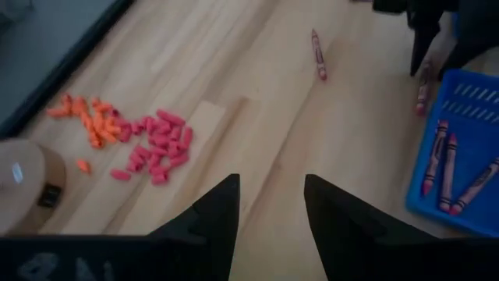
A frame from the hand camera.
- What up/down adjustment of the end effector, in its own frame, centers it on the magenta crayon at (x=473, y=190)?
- down 0.074 m
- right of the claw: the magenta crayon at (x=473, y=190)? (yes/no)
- yes
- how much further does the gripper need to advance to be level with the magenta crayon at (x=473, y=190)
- 0.123 m
